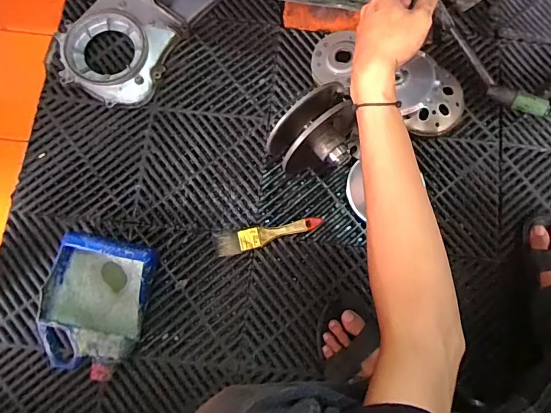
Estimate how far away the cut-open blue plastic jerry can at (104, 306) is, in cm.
65.4
